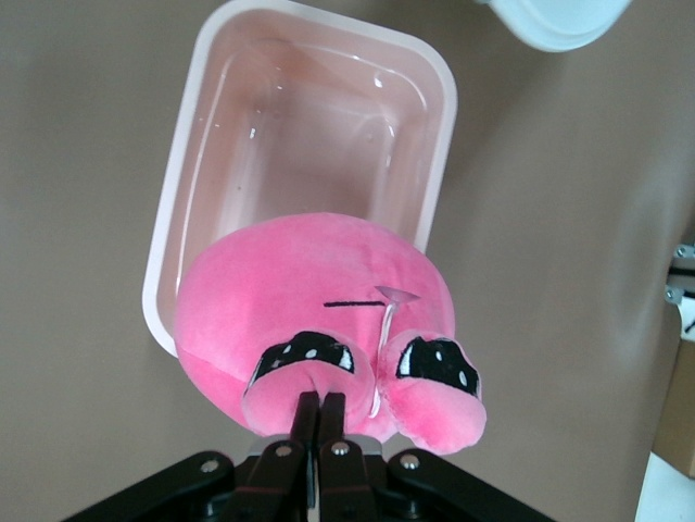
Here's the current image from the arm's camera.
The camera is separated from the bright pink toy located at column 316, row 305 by 201 mm.
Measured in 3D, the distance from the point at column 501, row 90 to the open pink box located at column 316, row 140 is 238 mm.
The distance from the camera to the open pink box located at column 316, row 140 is 503 mm.
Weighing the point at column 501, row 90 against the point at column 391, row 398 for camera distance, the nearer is the point at column 391, row 398.
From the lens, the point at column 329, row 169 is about 507 mm away.
